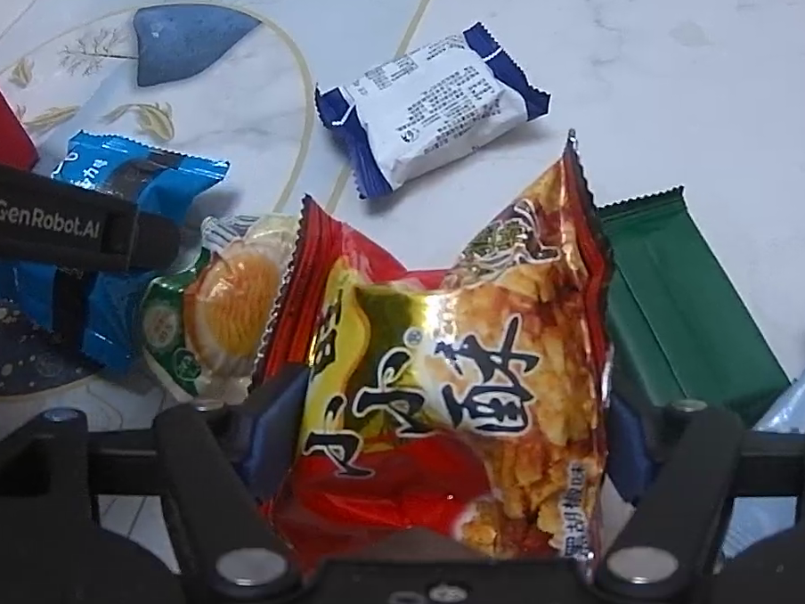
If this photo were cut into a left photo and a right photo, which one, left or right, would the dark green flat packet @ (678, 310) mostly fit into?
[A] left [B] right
[B]
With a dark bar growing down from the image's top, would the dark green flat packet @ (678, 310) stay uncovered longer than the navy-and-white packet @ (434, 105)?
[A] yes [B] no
[A]
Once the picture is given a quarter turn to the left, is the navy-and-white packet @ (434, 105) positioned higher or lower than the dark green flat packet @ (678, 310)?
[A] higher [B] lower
[B]
